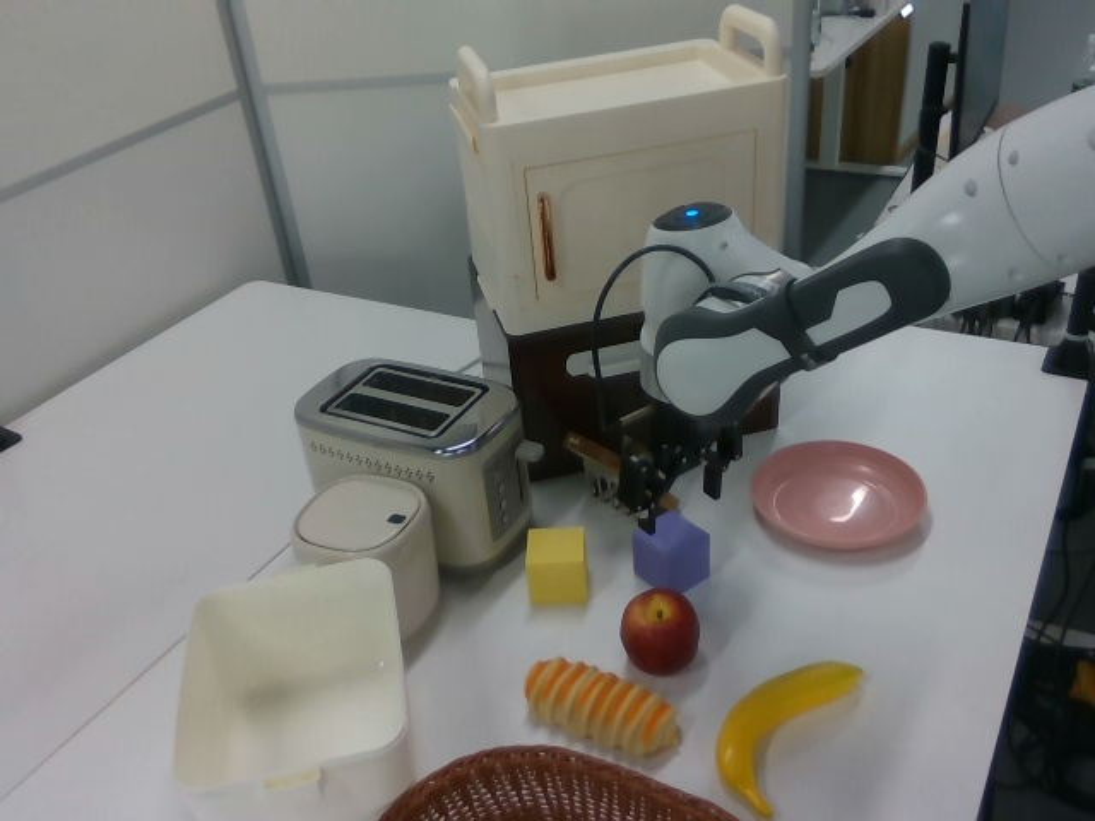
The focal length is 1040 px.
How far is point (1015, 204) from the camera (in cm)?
65.6
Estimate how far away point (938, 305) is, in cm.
70.0
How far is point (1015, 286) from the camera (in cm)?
69.4
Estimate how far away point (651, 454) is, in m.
1.03
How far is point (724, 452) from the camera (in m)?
1.10
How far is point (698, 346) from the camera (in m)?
0.81
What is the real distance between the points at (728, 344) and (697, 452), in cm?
27.6
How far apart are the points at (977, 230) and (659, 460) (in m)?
0.42
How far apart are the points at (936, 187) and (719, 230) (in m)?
0.21
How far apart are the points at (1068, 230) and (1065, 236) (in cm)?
0.6
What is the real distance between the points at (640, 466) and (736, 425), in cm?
12.7
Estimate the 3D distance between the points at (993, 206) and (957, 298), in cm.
6.5
